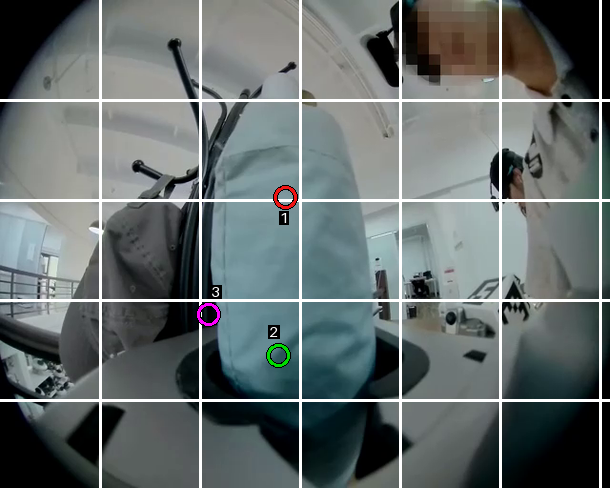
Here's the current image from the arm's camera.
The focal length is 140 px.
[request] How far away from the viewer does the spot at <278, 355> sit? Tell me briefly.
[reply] Maybe 4.2 cm.
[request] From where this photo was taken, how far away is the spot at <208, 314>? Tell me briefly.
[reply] Looks like 15.4 cm.
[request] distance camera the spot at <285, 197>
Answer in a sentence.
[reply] The depth is 4.7 cm.
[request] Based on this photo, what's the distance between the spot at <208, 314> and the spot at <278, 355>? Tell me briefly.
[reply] Just about 16.8 cm.
